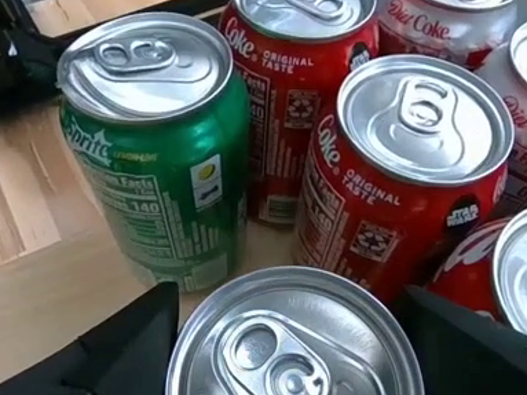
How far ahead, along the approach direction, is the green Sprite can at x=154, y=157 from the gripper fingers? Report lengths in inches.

1.6 in

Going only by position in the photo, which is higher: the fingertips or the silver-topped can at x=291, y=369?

The fingertips

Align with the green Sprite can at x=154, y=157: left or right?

Left

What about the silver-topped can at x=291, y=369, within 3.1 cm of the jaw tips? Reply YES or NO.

YES

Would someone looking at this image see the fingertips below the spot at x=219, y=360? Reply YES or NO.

NO

